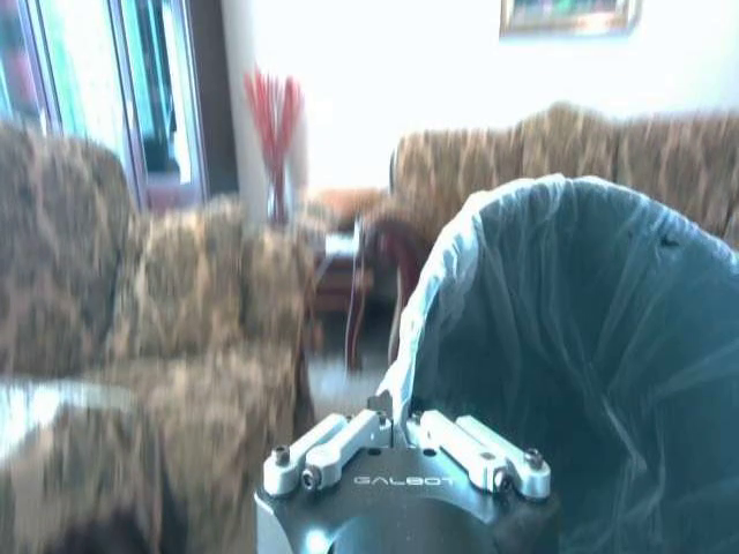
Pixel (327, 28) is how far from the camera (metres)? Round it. 2.5 meters.
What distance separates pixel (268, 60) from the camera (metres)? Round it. 2.6 meters.
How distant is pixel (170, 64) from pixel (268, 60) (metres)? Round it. 0.6 meters.
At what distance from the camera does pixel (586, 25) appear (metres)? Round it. 2.3 meters.
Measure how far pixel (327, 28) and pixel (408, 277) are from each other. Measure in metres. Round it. 1.5 meters.
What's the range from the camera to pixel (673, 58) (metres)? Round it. 2.3 meters.
